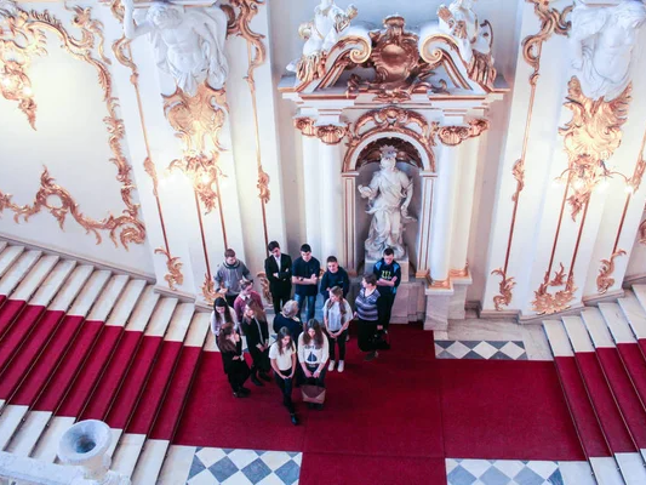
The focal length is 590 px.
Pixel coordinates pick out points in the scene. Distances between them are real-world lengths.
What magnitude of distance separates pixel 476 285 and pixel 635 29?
3801mm

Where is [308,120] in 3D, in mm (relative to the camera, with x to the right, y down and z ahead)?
(-169, -1422, 6871)

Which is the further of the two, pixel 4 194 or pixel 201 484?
pixel 4 194

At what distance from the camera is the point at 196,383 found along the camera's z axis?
751 centimetres

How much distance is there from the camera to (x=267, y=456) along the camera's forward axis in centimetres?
661

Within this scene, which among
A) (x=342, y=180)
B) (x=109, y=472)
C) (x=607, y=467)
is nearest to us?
(x=109, y=472)

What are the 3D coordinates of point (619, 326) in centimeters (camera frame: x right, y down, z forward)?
(382, 108, 750)

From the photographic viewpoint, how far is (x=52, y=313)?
7527 millimetres

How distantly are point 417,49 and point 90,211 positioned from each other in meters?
4.76

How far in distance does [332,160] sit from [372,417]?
10.1ft

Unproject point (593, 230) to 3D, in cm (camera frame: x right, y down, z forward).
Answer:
(339, -14, 732)

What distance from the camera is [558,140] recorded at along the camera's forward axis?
6719 millimetres

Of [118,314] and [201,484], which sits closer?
[201,484]

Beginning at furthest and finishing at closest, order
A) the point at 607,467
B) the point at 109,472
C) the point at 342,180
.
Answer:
1. the point at 342,180
2. the point at 607,467
3. the point at 109,472

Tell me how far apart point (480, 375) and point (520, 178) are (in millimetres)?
2517

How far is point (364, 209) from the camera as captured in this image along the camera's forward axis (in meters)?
7.76

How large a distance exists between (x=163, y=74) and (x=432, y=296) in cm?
436

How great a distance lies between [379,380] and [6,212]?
545 centimetres

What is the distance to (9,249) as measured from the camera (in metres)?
8.12

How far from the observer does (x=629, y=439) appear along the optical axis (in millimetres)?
6329

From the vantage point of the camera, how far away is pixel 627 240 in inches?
293

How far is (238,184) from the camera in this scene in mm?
7481

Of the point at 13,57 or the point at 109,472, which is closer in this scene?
the point at 109,472
